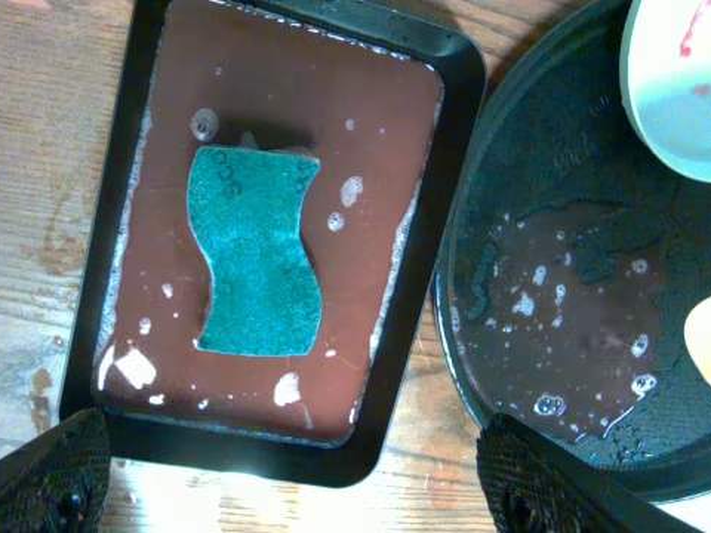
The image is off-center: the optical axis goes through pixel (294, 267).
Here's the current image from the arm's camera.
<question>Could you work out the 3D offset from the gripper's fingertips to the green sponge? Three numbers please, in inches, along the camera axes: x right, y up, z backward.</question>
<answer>(-0.9, 1.6, -6.9)</answer>
